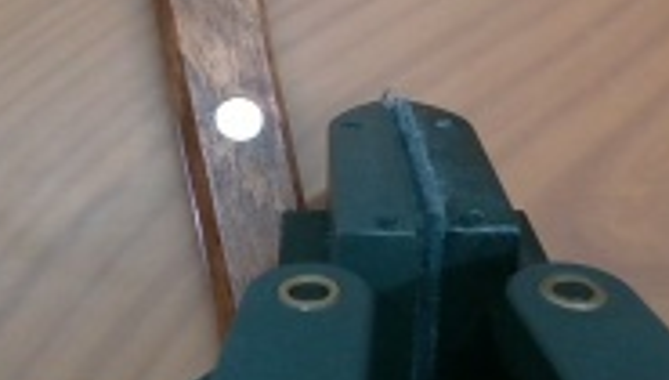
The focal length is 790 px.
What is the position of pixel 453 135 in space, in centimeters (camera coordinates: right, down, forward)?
(1.4, -0.7, 9.3)

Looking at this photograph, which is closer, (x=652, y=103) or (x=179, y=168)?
(x=179, y=168)

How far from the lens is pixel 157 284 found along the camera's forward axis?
10.5cm

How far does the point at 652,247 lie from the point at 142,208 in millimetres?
77

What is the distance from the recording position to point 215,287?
9.7 cm

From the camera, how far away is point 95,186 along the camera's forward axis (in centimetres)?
10.7

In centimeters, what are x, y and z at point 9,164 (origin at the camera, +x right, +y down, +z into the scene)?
(-4.4, -0.3, 10.5)

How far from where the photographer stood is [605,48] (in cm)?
13.2

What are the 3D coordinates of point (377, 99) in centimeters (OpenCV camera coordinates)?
(0.6, -1.4, 12.0)

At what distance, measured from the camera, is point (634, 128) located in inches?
5.07

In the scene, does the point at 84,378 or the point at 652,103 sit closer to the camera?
the point at 84,378

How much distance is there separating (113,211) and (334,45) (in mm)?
42

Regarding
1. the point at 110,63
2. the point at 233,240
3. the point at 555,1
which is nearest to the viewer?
the point at 233,240

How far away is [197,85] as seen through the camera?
94 millimetres

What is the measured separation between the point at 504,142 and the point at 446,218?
4.8cm

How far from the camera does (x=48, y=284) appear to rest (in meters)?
0.102

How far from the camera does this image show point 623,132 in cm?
12.8

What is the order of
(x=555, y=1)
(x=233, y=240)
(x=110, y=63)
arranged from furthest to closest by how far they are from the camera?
(x=555, y=1), (x=110, y=63), (x=233, y=240)

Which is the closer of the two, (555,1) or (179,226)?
(179,226)

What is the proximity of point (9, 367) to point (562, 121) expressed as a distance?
0.291ft

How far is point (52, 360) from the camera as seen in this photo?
99 mm

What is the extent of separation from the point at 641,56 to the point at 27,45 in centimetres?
9.9
